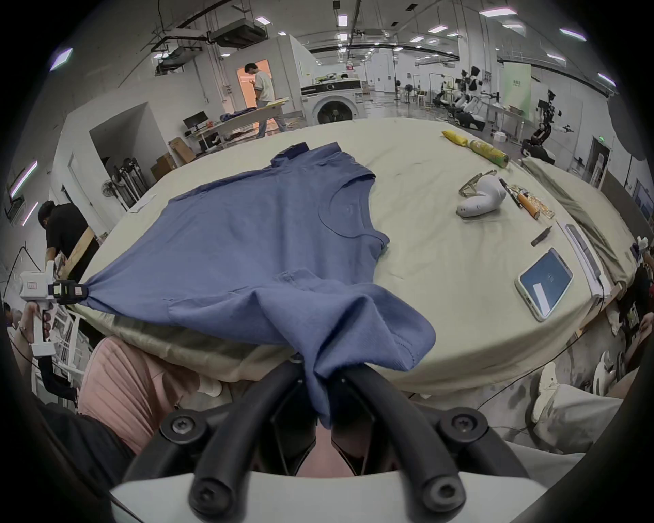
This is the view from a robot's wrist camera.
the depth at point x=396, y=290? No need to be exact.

Point x=396, y=290 sits about 223 millimetres away.

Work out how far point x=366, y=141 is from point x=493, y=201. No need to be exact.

My estimate is 464 millimetres.

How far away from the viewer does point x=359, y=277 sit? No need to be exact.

237 millimetres, roughly.

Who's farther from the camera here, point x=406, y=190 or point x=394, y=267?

Point x=406, y=190 lies farther out.

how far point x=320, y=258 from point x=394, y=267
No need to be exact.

Around 101 millimetres, point to point.

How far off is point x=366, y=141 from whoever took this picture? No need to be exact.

Roughly 570 millimetres from the viewpoint.

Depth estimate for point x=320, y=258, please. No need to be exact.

It's 266 millimetres away.

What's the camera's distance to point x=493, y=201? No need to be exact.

It's about 258 millimetres away.

